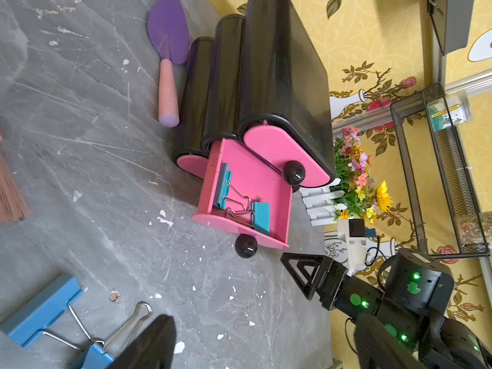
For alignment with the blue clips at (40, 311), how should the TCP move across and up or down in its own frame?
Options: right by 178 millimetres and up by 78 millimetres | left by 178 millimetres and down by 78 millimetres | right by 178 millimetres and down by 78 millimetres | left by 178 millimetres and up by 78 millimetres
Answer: left by 178 millimetres and down by 78 millimetres
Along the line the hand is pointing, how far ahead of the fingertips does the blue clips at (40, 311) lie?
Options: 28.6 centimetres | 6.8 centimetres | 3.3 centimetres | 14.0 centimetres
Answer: 6.8 centimetres
